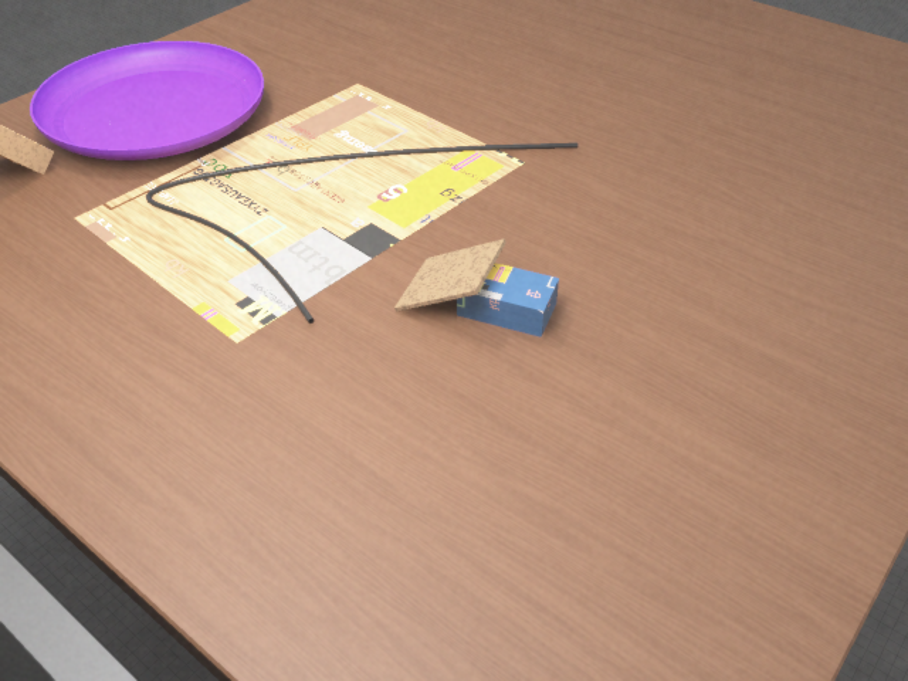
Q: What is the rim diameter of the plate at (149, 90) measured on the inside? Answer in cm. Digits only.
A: 25.0
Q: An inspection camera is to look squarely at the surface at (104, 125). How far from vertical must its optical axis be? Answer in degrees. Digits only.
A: 0
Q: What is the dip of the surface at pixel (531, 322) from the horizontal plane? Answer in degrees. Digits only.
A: 90
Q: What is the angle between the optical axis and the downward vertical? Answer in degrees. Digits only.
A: 46
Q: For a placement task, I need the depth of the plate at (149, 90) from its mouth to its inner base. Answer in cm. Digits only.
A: 2.6
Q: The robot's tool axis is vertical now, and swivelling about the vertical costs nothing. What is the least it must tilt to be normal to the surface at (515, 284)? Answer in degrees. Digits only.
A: 0
